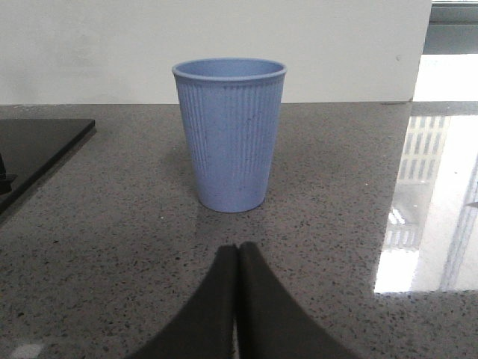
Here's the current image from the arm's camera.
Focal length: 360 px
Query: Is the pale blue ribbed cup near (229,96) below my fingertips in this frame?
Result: no
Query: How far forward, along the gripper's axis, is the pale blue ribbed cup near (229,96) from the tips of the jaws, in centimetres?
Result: 13.4
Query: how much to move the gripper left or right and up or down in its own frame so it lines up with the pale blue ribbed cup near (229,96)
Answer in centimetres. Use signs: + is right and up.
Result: -0.6, 3.4
